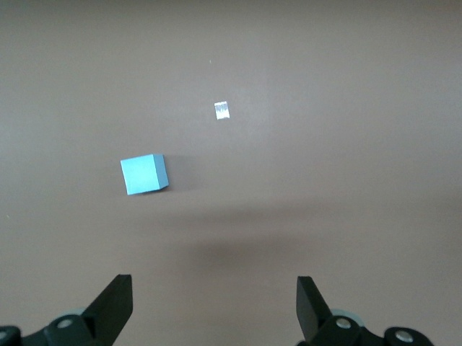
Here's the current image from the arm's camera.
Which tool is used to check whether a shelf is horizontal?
A spirit level.
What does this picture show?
Two black gripper fingers reach over a plain greyish-brown surface where a light blue block and a small whitish scrap lie.
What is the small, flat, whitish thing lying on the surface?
It looks like a small scrap of paper or a label.
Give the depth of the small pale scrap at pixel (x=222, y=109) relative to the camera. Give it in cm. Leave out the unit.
53.4
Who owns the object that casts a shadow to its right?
Can't tell from the photo.
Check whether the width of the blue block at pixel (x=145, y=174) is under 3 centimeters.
No.
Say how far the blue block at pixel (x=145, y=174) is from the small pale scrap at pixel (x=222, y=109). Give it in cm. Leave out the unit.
18.7
